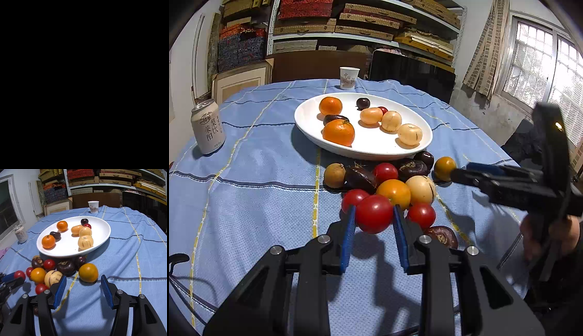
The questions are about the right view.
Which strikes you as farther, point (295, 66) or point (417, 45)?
point (417, 45)

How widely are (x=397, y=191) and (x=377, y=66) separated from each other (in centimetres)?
137.3

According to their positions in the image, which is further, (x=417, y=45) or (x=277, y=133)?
(x=417, y=45)

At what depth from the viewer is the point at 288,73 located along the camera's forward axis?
39.98 inches

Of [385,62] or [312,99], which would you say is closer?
[312,99]

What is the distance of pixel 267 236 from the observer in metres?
0.118

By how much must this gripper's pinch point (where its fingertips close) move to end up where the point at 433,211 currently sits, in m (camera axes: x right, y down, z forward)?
(0.063, 0.007, 0.023)

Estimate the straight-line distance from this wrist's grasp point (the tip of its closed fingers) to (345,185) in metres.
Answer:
0.070

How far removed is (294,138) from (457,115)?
0.544 metres

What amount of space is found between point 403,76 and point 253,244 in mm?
1560

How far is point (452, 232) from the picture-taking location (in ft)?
0.454

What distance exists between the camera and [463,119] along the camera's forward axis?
0.495 m

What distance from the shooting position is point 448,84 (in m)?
1.465

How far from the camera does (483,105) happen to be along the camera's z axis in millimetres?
1248

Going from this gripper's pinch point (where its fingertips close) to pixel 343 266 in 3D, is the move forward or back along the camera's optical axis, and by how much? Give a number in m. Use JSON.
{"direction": "back", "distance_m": 0.067}

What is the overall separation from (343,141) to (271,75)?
134.0 centimetres

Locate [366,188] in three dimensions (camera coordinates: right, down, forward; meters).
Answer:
(-0.007, 0.019, 0.163)

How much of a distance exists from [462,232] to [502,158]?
33.6cm

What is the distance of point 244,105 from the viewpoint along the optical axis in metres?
0.319

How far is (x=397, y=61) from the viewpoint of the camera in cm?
117.0

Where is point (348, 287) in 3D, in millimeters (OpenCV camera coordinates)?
(-20, 96, 104)

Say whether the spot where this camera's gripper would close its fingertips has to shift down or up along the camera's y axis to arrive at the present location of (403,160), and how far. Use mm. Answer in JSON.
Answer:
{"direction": "up", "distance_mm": 49}

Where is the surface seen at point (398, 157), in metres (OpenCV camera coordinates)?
(0.033, -0.017, 0.211)

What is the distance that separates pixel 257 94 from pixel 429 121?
0.584m

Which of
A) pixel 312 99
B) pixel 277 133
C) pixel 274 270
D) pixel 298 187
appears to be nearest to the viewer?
pixel 274 270

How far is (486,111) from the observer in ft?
4.047

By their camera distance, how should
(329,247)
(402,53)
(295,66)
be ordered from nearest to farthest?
(329,247) → (295,66) → (402,53)
